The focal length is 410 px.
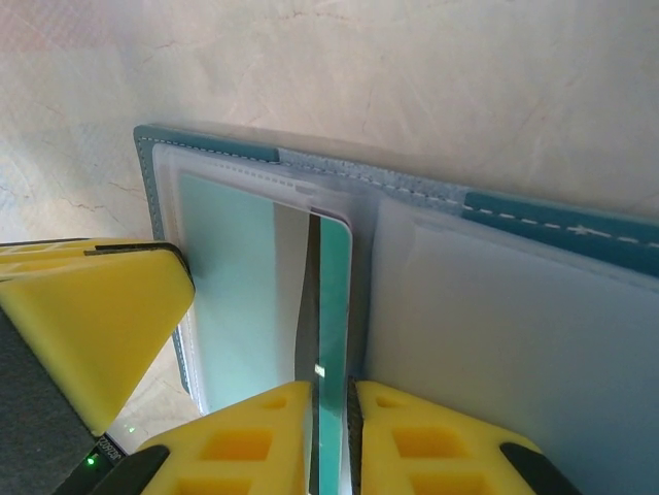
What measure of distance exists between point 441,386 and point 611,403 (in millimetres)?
27

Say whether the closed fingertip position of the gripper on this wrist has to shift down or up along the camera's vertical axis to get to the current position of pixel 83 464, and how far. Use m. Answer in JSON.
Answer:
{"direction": "down", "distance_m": 0.139}

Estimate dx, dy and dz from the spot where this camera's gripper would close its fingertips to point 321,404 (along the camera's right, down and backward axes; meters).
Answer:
(-0.002, 0.003, -0.005)

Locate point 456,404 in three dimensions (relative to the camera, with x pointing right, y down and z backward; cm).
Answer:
(2.5, 2.9, -7.5)

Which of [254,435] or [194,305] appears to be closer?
[254,435]

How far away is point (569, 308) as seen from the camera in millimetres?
57

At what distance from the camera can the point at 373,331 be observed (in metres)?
0.083

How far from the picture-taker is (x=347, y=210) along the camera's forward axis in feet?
0.248

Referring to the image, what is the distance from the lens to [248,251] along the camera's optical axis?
100mm

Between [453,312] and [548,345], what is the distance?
0.049 ft

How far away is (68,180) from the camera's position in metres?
0.174

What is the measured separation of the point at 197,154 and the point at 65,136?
90 mm

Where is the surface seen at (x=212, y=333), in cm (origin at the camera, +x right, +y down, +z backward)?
(-3.5, 2.6, -12.6)

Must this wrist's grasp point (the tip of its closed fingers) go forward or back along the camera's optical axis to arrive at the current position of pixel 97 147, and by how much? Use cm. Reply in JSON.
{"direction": "forward", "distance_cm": 5.2}

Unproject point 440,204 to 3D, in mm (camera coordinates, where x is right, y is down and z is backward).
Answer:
(20, -8, -69)

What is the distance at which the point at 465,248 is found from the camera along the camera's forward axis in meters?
0.064

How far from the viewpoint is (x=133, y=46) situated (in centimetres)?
10.8

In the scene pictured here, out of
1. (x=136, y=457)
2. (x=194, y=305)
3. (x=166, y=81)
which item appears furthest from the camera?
(x=194, y=305)

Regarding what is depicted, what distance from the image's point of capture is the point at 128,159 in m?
0.134

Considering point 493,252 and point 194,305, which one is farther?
point 194,305

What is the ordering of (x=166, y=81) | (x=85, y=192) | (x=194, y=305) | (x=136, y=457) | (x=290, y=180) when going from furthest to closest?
1. (x=85, y=192)
2. (x=194, y=305)
3. (x=166, y=81)
4. (x=290, y=180)
5. (x=136, y=457)

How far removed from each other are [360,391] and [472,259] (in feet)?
0.119

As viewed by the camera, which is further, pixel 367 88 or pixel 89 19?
pixel 89 19

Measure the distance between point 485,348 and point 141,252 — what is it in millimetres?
86

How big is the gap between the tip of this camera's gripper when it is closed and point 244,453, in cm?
2.7

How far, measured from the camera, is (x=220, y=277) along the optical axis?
0.369 feet
